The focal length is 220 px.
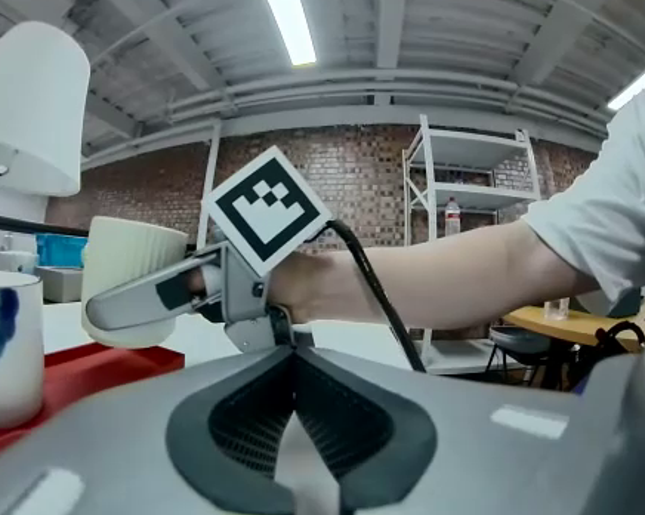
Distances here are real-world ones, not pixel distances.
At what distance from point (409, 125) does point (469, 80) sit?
784mm

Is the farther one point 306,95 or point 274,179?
point 306,95

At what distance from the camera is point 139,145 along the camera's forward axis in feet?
8.398

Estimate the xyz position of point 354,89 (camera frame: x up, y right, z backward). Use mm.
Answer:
(1691, 370, -1913)

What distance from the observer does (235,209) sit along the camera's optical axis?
130mm

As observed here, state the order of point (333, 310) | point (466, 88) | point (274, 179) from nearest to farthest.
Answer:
point (274, 179) < point (333, 310) < point (466, 88)

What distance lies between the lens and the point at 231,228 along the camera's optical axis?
0.130m

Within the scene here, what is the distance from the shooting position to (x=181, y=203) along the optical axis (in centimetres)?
244.8

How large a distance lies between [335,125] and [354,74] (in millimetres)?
610

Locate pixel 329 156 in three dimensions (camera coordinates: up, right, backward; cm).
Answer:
(108.8, 9.0, -225.6)

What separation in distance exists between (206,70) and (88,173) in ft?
11.612

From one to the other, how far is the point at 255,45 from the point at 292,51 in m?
0.835

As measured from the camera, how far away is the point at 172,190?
247.4 cm

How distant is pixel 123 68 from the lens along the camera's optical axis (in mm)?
1437

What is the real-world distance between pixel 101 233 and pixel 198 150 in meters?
3.092

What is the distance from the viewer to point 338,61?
6.149 feet

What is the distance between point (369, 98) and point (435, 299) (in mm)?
2753

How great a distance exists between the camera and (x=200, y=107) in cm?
206.3

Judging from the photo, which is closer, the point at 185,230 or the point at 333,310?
the point at 333,310

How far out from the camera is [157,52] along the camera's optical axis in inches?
55.44

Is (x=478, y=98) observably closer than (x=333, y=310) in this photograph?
No

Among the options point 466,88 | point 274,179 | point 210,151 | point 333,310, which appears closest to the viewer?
point 274,179

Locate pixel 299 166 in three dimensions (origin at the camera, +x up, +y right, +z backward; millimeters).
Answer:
(993, -237, -2292)
